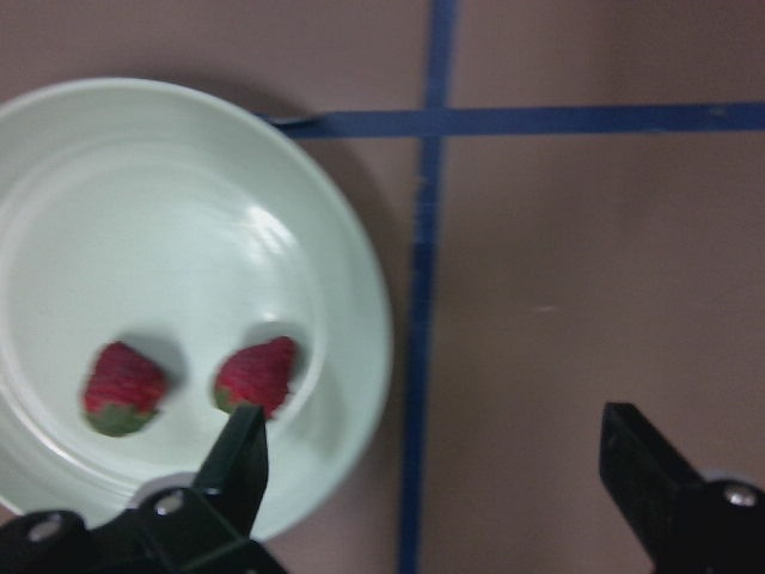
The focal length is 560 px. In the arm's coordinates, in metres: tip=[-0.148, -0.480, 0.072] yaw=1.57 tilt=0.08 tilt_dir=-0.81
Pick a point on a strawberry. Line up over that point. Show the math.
Strawberry: at (126, 388)
Going straight down, the gripper lands at: (434, 336)
Gap right in the image: about -0.117 m
Gap up in the image: about -0.011 m
Image right, in the arm's axes = (cos(yaw), sin(yaw)) = (cos(1.57), sin(1.57)) = (0.001, 1.000)
Image up, in the arm's axes = (-sin(yaw), cos(yaw)) = (-1.000, 0.001)
Move = gap right * image right + gap up * image up = -0.117 * (0.001, 1.000) + (-0.011) * (-1.000, 0.001) = (0.011, -0.117) m
Target = tip + move = (-0.148, -0.480) + (0.011, -0.117) = (-0.137, -0.597) m
Length of the move = sqrt(0.011^2 + (-0.117)^2) = 0.118 m
Lined up already (within 0.02 m)? 0.118 >= 0.02, so no
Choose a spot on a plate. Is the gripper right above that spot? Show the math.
Plate: at (171, 227)
Going straight down, the gripper lands at: (434, 336)
Gap right in the image: about -0.102 m
Gap up in the image: about 0.046 m
Image right, in the arm's axes = (cos(yaw), sin(yaw)) = (cos(1.57), sin(1.57)) = (0.001, 1.000)
Image up, in the arm's axes = (-sin(yaw), cos(yaw)) = (-1.000, 0.001)
Move = gap right * image right + gap up * image up = -0.102 * (0.001, 1.000) + 0.046 * (-1.000, 0.001) = (-0.046, -0.102) m
Target = tip + move = (-0.148, -0.480) + (-0.046, -0.102) = (-0.194, -0.582) m
Length of the move = sqrt((-0.046)^2 + (-0.102)^2) = 0.112 m
Lined up (within 0.02 m)? 0.112 >= 0.02, so no
